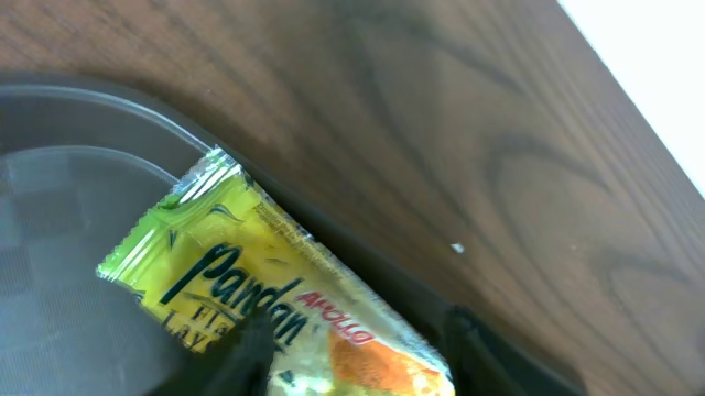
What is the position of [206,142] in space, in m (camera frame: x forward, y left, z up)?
(0.101, 0.042, 0.016)

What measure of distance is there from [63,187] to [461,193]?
0.138 m

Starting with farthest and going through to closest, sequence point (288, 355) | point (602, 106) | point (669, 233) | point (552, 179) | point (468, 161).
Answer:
point (669, 233), point (602, 106), point (552, 179), point (468, 161), point (288, 355)

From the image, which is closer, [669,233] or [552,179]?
[552,179]

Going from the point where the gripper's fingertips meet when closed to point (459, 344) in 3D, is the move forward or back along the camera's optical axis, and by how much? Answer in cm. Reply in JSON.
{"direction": "back", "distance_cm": 2.3}

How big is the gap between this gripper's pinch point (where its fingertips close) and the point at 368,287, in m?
0.028

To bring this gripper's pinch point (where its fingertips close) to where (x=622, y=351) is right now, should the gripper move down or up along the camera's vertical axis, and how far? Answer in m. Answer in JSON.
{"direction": "down", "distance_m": 0.057}

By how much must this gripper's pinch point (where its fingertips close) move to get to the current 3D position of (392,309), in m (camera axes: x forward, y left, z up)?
(0.040, -0.015, -0.008)

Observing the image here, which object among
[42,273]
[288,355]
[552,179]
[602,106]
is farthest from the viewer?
[602,106]

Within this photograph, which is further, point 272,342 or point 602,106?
point 602,106

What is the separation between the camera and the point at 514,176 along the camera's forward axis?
0.566ft

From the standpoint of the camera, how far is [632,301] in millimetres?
218

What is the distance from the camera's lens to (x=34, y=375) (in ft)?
0.288

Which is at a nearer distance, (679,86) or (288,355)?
(288,355)

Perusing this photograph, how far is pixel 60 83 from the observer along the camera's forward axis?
0.294 feet

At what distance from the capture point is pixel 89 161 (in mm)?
94

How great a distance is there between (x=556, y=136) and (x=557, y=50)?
0.047m

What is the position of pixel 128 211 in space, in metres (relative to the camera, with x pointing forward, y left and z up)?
(0.097, 0.062, -0.003)

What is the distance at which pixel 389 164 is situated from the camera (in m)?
0.140

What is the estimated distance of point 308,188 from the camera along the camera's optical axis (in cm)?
12.5

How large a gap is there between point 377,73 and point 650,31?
16.0 centimetres

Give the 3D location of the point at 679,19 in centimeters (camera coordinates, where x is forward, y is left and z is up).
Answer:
(17.6, -16.1, 9.0)

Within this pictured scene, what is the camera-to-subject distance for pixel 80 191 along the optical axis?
0.093m

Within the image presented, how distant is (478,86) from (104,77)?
0.470 feet

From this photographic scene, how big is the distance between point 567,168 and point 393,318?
0.135m

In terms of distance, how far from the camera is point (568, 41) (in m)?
0.195

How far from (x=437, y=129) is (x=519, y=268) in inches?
3.16
